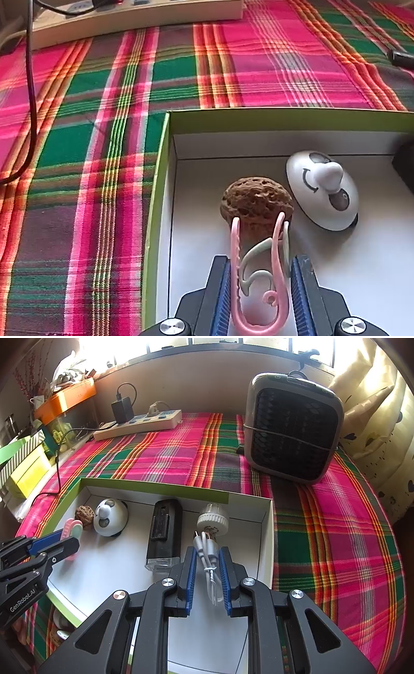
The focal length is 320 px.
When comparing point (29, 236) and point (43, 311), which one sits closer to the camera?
point (43, 311)

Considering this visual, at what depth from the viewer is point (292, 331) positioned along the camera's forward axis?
0.116 metres

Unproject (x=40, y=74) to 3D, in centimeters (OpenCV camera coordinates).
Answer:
(-16.7, -9.1, 27.6)

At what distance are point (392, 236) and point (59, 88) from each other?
27.1 cm

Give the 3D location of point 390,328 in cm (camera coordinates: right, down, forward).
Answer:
(7.8, 7.1, 11.0)

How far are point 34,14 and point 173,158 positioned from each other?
47.0 centimetres

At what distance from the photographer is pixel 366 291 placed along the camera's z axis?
4.88 inches

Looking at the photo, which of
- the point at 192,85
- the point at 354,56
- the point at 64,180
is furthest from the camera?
the point at 354,56

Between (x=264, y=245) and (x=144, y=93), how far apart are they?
0.517 ft

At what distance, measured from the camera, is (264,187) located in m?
0.133

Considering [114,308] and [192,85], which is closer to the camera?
[114,308]

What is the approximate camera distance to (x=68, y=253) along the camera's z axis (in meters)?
0.150

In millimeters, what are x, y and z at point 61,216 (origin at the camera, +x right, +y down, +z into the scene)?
(-82, 25, 164)

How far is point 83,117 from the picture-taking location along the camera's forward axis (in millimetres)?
221

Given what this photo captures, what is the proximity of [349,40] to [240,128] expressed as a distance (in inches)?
8.59

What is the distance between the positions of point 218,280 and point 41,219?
117 mm

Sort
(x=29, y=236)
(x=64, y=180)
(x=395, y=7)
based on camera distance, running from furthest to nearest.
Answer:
(x=395, y=7) > (x=64, y=180) > (x=29, y=236)

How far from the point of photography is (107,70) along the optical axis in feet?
0.869

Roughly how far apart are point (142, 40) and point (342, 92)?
0.658 feet

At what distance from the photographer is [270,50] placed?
0.897ft

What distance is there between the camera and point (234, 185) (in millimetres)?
137

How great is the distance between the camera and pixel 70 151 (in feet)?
0.649
